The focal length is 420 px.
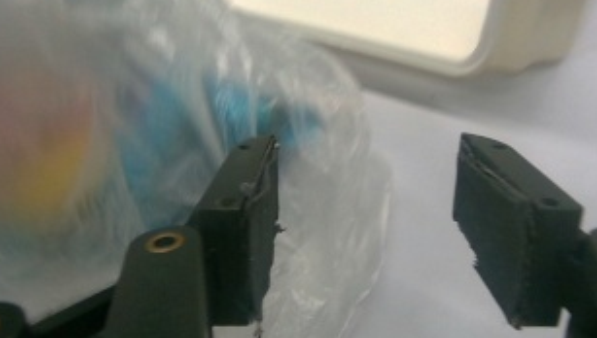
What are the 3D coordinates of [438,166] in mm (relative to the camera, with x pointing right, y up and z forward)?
(62, 1, 181)

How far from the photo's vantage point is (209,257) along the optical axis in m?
0.075

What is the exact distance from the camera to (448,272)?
6.08 inches

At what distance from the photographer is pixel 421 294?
0.152 meters

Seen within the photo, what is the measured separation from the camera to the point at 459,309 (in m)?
0.146

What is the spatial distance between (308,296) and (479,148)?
9.5 cm

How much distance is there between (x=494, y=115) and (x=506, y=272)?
0.133 metres

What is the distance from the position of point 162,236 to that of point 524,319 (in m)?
0.064

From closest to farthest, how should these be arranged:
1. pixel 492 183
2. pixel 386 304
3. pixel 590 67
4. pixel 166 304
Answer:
pixel 166 304
pixel 492 183
pixel 386 304
pixel 590 67

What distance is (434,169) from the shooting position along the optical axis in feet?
0.593

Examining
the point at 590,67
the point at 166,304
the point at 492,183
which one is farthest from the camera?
the point at 590,67

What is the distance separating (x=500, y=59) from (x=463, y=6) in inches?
2.79

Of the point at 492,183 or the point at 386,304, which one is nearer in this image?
the point at 492,183

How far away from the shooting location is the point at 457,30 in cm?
23.0

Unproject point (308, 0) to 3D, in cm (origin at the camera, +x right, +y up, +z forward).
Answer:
(0.7, 11.5, 28.3)

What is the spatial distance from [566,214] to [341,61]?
7.33 inches

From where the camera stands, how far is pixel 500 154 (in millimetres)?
87

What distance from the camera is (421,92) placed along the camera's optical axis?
0.209 m

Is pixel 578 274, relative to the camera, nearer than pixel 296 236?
Yes

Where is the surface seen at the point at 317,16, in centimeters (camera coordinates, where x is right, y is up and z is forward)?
(1.3, 9.9, 26.9)

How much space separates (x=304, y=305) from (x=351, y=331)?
19 millimetres

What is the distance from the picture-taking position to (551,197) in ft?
0.229
